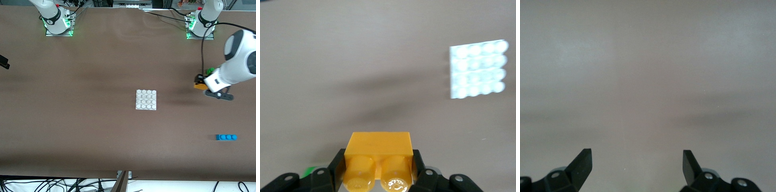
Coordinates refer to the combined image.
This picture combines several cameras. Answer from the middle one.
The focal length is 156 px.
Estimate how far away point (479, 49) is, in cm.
36.0
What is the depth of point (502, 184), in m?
0.504
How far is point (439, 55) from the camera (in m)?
0.365
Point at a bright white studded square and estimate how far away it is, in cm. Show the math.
Position in the image: (478, 69)
Edges: (450, 69), (502, 68)
Apparent size = sqrt((502 - 450)^2 + (69 - 68)^2) = 52 px
True size ≈ 13.4 cm
Depth = focal length * true size / apparent size = 156 * 13.4 / 52 = 40.2 cm
